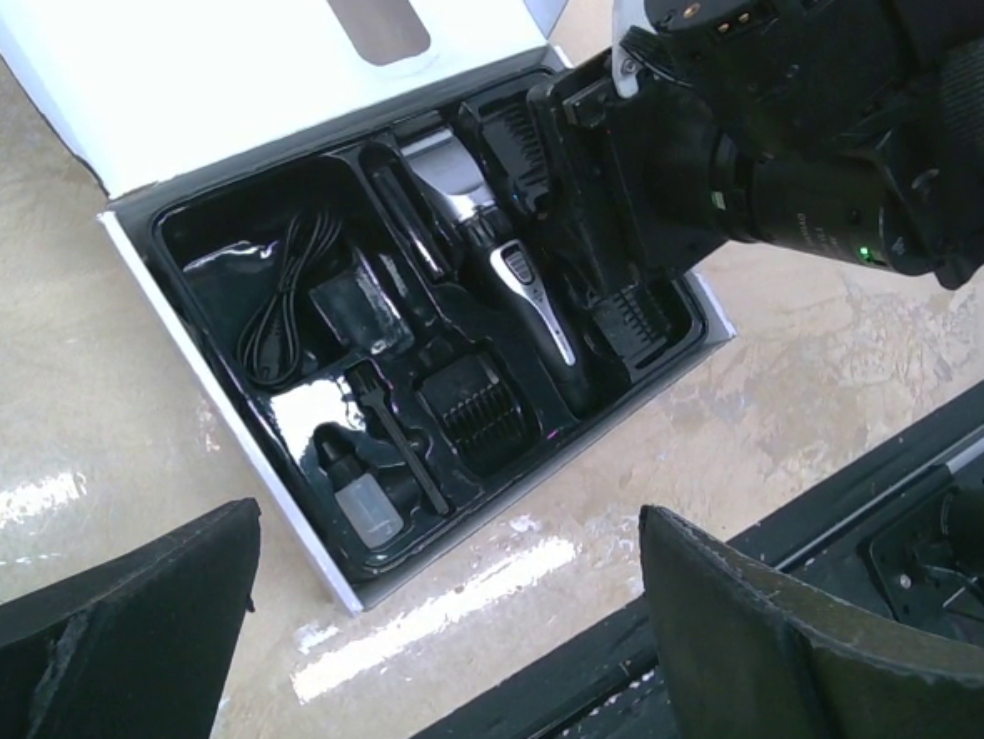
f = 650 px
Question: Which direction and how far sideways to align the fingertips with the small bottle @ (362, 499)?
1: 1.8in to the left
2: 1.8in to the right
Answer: 1

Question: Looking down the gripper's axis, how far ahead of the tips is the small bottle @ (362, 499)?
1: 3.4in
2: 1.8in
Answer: 1

